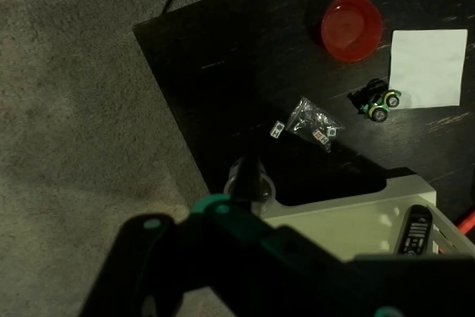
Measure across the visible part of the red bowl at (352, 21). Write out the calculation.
True span: about 11.9 cm
Opposite edges: (321, 29), (382, 29)
Apparent span = 382 - 321 = 61 px
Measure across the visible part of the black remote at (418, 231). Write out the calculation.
True span: about 5.8 cm
Opposite edges: (403, 227), (429, 234)
Apparent span = sqrt((429 - 403)^2 + (234 - 227)^2) = 27 px
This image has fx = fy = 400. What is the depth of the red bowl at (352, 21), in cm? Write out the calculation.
Distance = focal length * true span / apparent span = 400 * 11.9 / 61 = 78.0 cm
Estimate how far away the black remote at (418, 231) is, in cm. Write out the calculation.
Distance = focal length * true span / apparent span = 400 * 5.8 / 27 = 85.9 cm
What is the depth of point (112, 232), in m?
1.300
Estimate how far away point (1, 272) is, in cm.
127.8
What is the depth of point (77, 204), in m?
1.254
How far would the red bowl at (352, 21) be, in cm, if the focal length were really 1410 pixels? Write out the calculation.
Distance = focal length * true span / apparent span = 1410 * 11.9 / 61 = 275.1 cm
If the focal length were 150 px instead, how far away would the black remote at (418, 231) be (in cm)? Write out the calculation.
Distance = focal length * true span / apparent span = 150 * 5.8 / 27 = 32.2 cm
